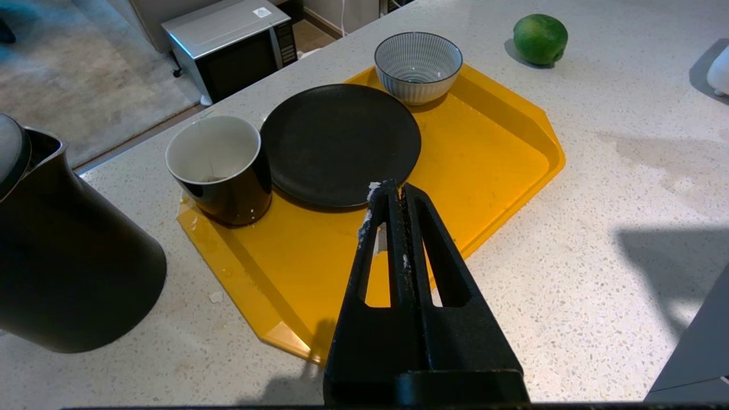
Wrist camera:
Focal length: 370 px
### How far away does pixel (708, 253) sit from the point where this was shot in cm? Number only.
39.5

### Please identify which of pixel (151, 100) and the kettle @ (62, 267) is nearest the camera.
kettle @ (62, 267)

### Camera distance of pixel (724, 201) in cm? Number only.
43.1

